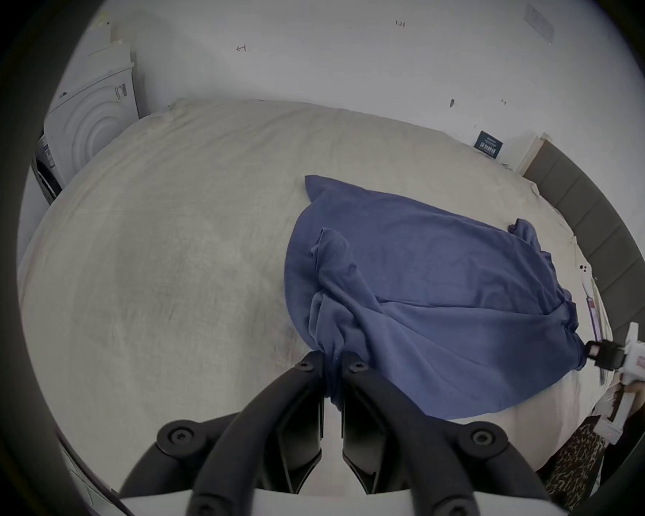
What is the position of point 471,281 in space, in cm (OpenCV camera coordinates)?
(20.8, 3.3, 23.9)

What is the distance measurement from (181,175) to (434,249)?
0.441m

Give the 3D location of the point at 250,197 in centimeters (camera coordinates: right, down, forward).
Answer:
(-10.6, -8.9, 28.4)

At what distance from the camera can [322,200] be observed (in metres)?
0.282

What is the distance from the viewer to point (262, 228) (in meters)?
0.253

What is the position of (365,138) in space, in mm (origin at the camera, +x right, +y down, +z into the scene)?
(109, -318, 484)

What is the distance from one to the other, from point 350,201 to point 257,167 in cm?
17.9

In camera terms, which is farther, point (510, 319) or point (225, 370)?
point (510, 319)

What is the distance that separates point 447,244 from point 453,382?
0.194 metres

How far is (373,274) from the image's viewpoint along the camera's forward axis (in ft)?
0.740

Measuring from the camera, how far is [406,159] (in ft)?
1.452

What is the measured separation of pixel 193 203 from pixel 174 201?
0.135 ft

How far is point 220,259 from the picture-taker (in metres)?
0.221

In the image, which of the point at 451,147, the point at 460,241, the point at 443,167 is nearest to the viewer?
the point at 460,241

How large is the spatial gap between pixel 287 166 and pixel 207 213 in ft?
0.535

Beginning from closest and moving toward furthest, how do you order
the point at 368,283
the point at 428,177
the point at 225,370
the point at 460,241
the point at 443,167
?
the point at 225,370, the point at 368,283, the point at 460,241, the point at 428,177, the point at 443,167

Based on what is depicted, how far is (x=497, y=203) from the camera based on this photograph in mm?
421

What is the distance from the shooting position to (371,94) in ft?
2.325

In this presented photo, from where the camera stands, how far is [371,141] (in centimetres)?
47.8

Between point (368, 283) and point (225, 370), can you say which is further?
point (368, 283)

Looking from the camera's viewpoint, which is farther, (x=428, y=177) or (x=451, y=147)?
(x=451, y=147)

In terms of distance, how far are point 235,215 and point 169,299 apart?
0.453 ft

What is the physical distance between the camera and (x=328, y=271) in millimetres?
188
